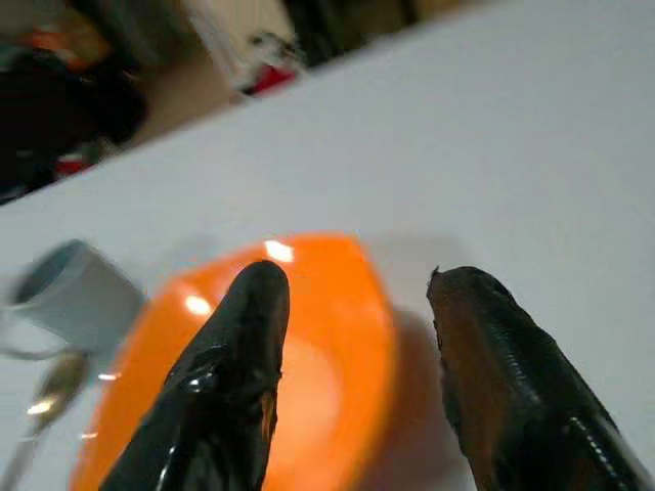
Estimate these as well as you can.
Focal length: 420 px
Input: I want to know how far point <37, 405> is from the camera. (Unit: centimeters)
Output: 36.1 centimeters
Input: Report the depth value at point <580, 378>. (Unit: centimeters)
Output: 6.2 centimeters
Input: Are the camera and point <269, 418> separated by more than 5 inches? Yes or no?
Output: No
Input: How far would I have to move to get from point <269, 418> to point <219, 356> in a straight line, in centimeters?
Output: 1.7 centimeters
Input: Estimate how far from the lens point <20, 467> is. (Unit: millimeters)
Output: 321 millimeters
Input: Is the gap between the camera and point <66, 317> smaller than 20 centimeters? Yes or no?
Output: No
